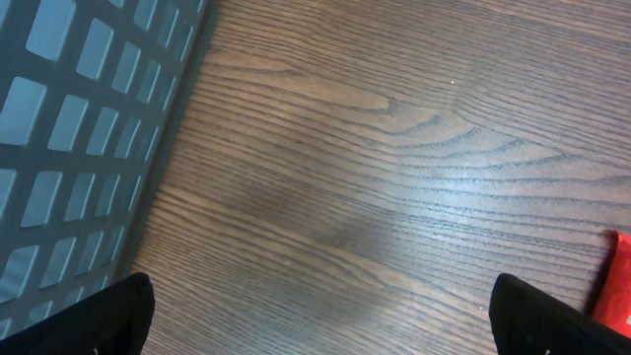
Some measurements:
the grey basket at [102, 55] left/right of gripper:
left
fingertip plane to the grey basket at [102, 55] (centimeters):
8.5
